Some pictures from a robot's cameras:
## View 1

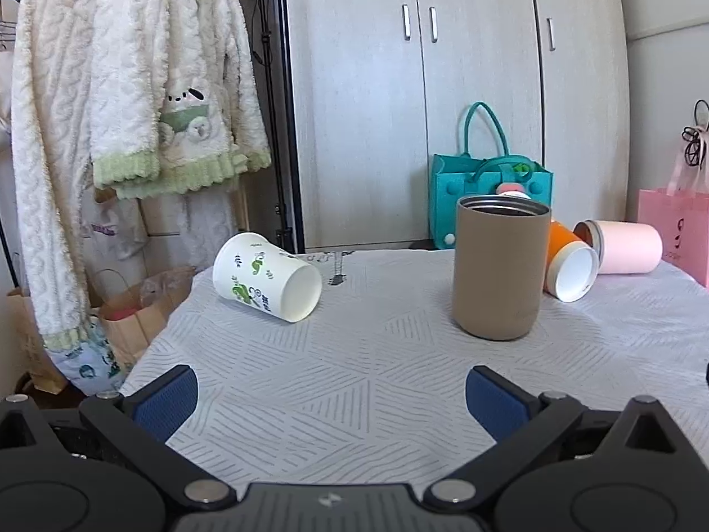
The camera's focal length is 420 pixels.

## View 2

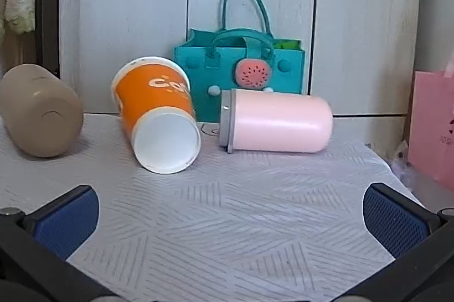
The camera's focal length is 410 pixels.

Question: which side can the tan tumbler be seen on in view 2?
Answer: left

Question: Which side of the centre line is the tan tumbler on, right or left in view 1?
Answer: right

